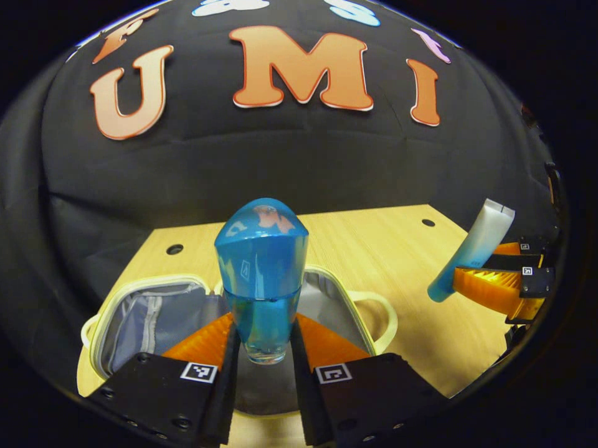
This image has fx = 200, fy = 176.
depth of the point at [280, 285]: 8.6 centimeters.
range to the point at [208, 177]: 49.6 centimeters.
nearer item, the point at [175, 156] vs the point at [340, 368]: The point at [340, 368].
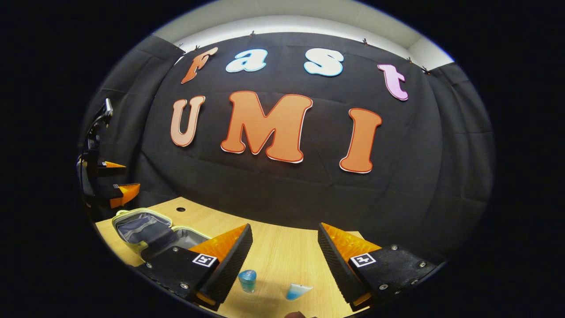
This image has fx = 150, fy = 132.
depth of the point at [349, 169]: 54.3 centimeters.
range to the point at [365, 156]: 52.8 centimeters.
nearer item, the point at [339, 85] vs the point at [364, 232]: The point at [339, 85].
